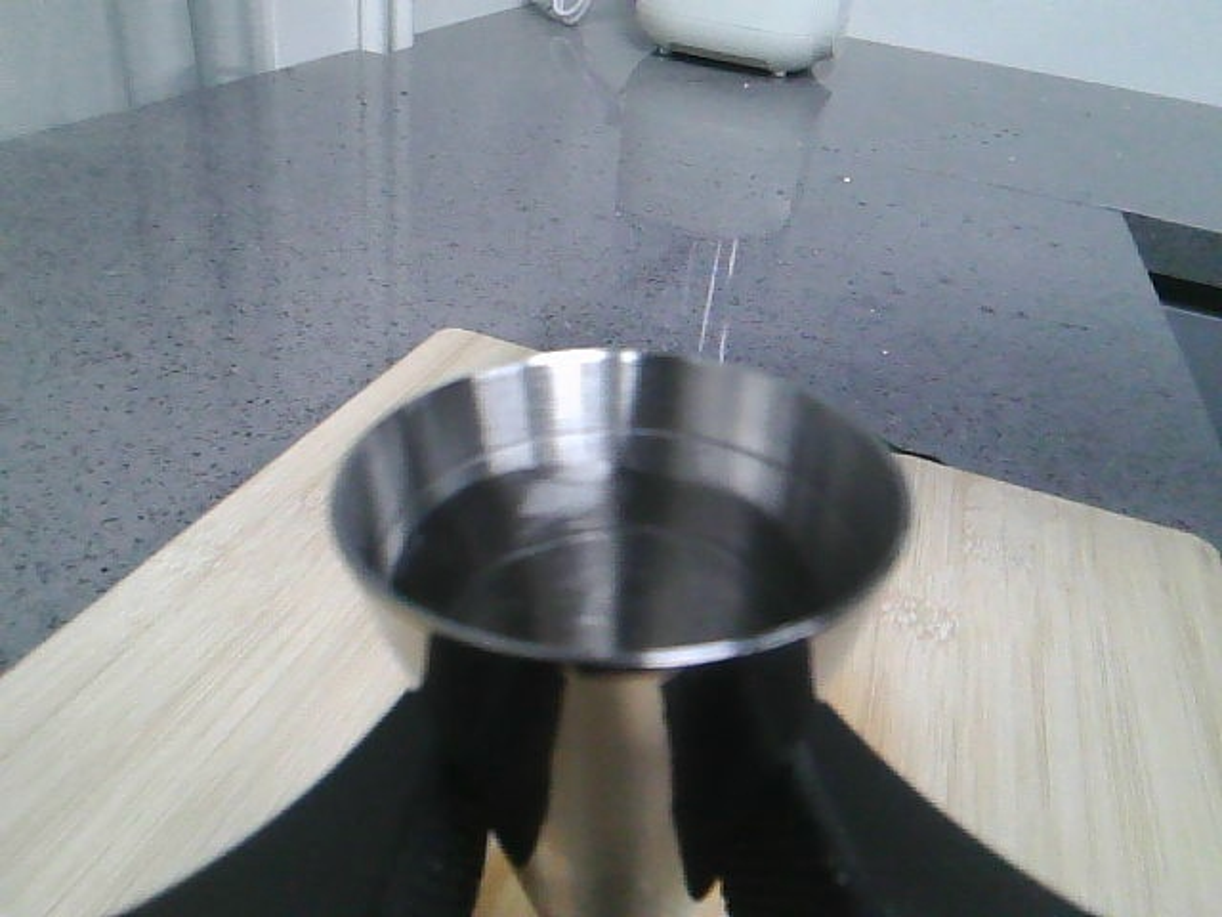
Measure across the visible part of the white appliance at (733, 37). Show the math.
Actual size ≈ 17.7 cm
Endpoints: (652, 37), (835, 37)
Size in the image = 835 - 652 = 183 px
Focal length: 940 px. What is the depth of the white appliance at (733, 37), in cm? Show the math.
Distance = focal length · actual size / size in the image = 940 · 17.7 / 183 = 90.9 cm
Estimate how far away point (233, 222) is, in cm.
46.5
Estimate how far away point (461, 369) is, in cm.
33.8
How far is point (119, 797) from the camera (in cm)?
18.2
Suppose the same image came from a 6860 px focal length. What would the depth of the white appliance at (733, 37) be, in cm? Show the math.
Distance = focal length · actual size / size in the image = 6860 · 17.7 / 183 = 663.5 cm
